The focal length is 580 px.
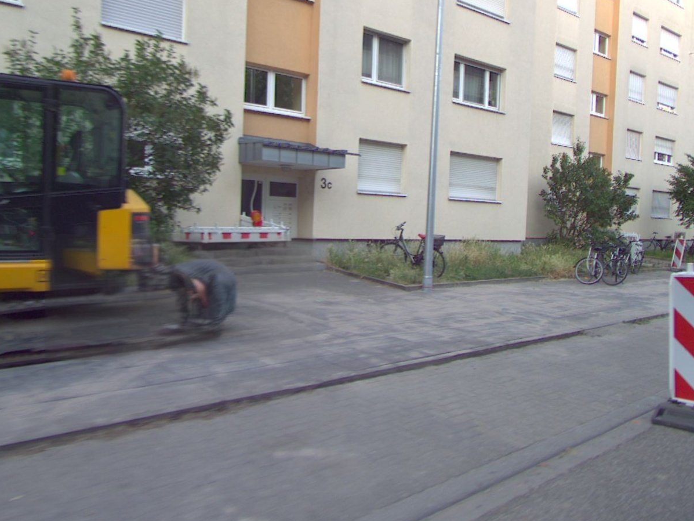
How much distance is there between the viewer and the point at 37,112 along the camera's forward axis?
16.9ft

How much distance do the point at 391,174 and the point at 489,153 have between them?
406 cm

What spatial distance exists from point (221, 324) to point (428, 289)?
632 cm

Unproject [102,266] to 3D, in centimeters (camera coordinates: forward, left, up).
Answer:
(545, 234, -5)

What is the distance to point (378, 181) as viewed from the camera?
15.5 m

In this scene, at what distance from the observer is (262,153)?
11.8 meters

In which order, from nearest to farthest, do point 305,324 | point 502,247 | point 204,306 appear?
point 204,306 → point 305,324 → point 502,247

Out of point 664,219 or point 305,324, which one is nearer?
point 305,324

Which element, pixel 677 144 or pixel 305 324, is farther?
pixel 677 144

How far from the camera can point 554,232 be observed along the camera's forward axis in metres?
25.1

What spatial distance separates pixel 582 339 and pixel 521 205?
1174 centimetres

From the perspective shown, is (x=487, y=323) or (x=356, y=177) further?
(x=356, y=177)

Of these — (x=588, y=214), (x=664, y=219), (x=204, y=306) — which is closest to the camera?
(x=204, y=306)

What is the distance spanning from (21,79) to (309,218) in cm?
936

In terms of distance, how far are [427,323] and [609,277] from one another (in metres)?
8.78

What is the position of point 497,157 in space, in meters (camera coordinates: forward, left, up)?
(18.43, -4.77, 3.17)

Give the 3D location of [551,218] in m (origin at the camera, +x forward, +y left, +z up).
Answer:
(24.83, -8.69, 1.73)

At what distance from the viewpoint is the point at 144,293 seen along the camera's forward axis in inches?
237

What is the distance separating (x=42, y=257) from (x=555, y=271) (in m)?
13.4

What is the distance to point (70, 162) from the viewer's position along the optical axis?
18.7 feet

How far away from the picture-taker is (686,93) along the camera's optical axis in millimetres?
31994

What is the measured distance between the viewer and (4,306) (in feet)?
16.5

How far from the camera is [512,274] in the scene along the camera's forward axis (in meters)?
14.4
